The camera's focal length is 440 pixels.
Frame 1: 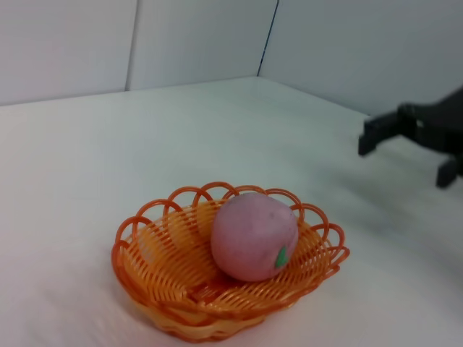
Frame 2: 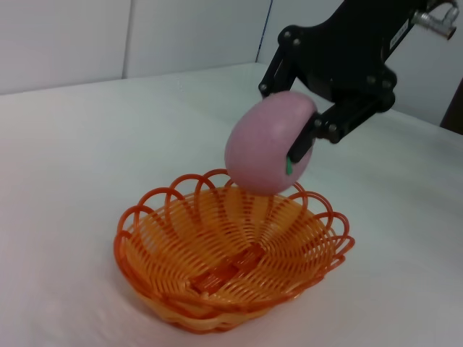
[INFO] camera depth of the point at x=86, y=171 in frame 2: 37.5 cm.
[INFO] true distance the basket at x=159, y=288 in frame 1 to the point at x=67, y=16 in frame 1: 36.1 cm.
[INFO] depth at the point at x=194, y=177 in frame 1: 43.5 cm.
